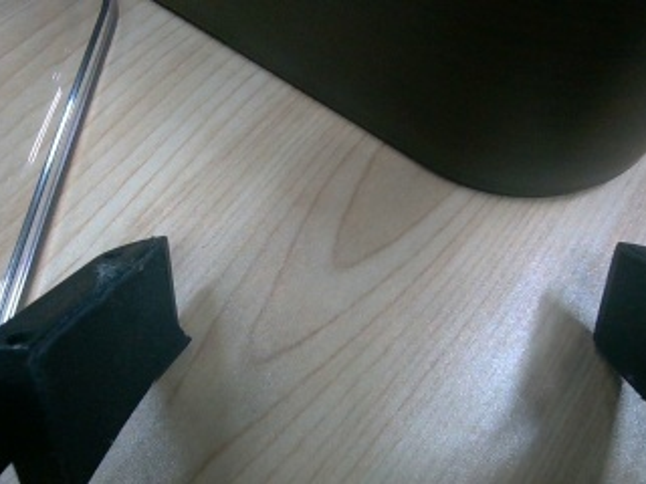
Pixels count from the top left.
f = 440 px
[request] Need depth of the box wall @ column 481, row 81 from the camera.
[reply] 7.9 cm
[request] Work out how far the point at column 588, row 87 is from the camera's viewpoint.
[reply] 7.3 cm
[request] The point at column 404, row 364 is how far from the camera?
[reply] 9.2 cm
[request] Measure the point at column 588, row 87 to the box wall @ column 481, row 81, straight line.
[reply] 1.8 cm
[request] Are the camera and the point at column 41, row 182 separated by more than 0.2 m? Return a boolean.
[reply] false
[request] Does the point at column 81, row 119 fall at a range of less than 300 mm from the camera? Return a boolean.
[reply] true
